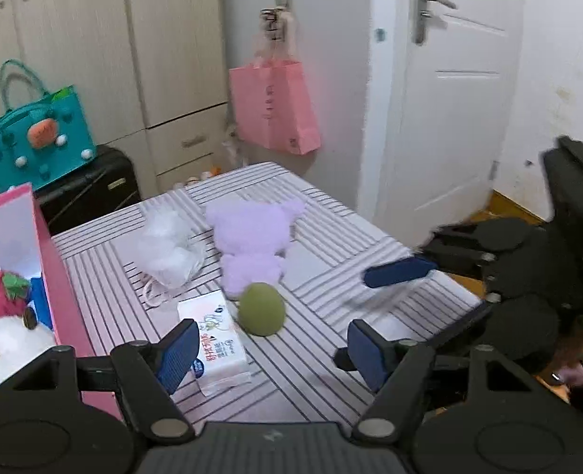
Operator: What is the depth separation between the red strawberry plush at column 0, row 292 and the black case at column 92, row 188, the farther of the two?
Robot: Estimated 0.603 m.
Operator: What is the depth separation between the striped table at column 328, row 245 and the teal bag at column 40, row 136, the farther of the two?
Robot: Estimated 0.275 m.
Operator: What is the depth separation between the tissue pack at column 215, row 335 and the pink paper bag at column 271, row 103, the farther of the two?
Robot: Estimated 0.733 m.
